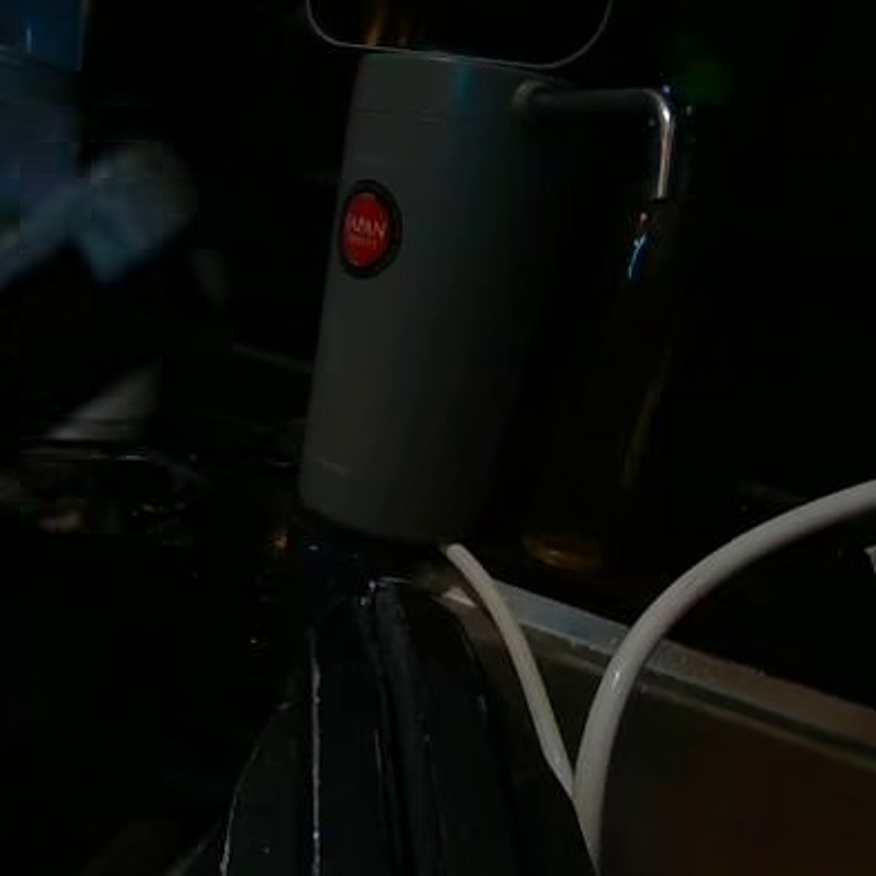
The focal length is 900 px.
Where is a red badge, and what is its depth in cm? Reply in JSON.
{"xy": [372, 230], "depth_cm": 45.4}
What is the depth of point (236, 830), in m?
0.071
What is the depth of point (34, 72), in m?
0.552
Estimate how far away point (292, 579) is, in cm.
44.8
